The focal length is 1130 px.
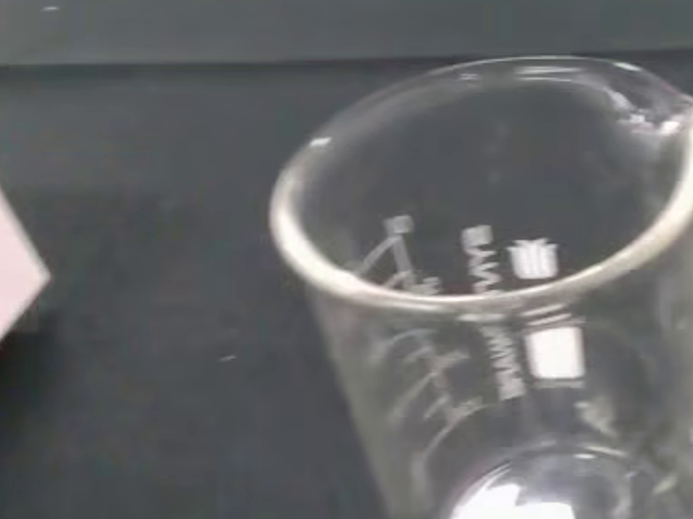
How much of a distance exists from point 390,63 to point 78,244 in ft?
0.432

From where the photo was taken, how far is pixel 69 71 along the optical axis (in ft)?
1.557

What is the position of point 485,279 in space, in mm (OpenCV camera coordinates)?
(28, 4, 225)

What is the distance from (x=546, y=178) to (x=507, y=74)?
0.067 feet

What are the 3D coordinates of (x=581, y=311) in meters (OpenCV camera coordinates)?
(0.033, 0.007, 0.157)

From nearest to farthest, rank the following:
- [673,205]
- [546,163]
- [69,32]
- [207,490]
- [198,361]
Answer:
[673,205] < [546,163] < [207,490] < [198,361] < [69,32]

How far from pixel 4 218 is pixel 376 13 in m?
0.186

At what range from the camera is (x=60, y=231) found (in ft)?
1.246

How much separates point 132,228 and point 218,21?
0.465 ft

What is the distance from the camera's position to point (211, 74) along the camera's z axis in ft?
1.459

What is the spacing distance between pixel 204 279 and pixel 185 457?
72 millimetres

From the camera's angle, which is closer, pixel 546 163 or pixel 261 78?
pixel 546 163

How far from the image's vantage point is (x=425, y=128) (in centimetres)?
20.4

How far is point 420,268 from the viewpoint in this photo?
0.218 m

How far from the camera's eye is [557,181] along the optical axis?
208mm

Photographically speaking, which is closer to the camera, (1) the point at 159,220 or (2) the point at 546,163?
(2) the point at 546,163

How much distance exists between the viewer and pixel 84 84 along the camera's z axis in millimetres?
462

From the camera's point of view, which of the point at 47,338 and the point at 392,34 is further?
the point at 392,34

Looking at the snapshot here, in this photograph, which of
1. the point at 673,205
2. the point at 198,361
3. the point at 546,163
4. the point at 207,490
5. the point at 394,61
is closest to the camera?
the point at 673,205

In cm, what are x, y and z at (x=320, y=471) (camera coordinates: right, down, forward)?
(-0.6, 5.1, 26.9)

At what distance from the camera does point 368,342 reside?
172mm

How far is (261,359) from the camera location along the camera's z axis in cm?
30.6

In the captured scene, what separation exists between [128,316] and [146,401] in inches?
1.55
